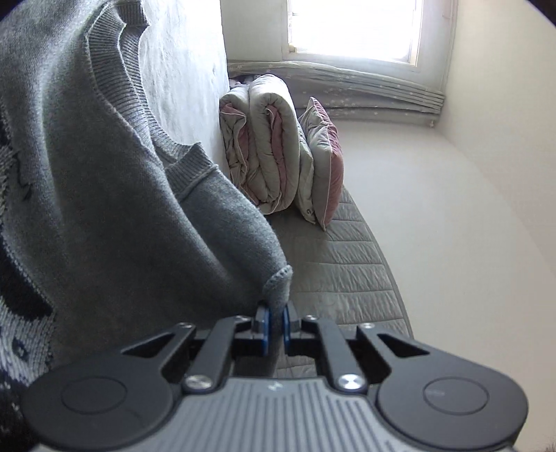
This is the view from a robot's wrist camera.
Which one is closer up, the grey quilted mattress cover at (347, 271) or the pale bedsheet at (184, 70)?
Looking at the grey quilted mattress cover at (347, 271) and the pale bedsheet at (184, 70), what sits nearer the lens is the pale bedsheet.
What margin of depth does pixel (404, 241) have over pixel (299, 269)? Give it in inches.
Relative to pixel (299, 269), pixel (404, 241) is further back by 10.6 inches.
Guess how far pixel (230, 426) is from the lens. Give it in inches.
Relative to the camera, pixel (230, 426) sits at a depth of 1.8 inches.
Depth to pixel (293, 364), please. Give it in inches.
Relative to the camera, pixel (293, 364) sits at a depth of 29.5 inches.
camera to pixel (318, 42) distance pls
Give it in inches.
Pixel (318, 42) sits 72.4 inches from the camera.
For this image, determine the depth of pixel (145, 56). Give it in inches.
Along the camera's viewing axis, pixel (145, 56) is 7.1 inches out.
